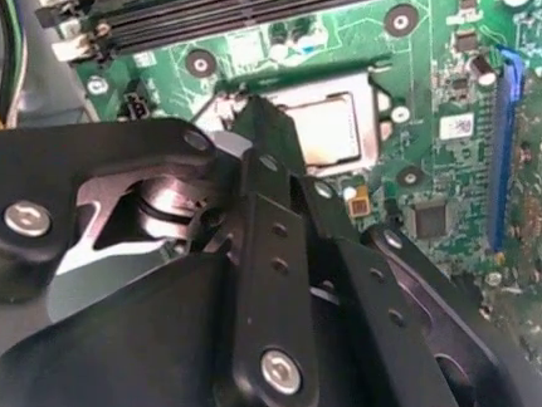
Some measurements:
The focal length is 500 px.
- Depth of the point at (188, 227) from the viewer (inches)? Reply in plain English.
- Roughly 4.5 inches from the viewpoint.
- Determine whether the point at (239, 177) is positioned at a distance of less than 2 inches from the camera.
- nope
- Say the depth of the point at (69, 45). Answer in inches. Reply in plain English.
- That's 6.4 inches.
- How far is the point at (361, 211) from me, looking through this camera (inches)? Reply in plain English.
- Somewhere near 9.2 inches.
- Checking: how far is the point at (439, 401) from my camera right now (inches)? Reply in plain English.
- Close to 3.1 inches.
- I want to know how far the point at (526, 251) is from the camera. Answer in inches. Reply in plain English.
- Roughly 8.3 inches from the viewpoint.
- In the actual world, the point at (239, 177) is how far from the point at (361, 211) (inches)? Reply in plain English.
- Best guess: 5.0 inches.
